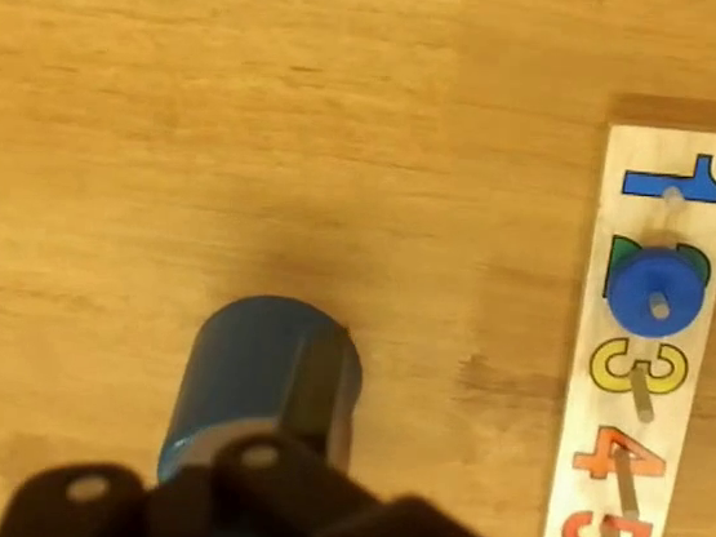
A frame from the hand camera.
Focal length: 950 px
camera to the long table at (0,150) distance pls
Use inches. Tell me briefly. Around 16.0 inches.
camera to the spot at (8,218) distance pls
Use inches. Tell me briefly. Around 16.4 inches.
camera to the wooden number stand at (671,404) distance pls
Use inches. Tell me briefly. Around 16.0 inches.
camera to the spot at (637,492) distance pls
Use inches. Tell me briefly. Around 16.8 inches.
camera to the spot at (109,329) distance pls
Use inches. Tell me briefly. Around 17.1 inches.
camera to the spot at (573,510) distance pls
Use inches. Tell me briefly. Around 17.1 inches.
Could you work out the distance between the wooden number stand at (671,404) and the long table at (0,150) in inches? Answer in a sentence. It comes to 12.0 inches.
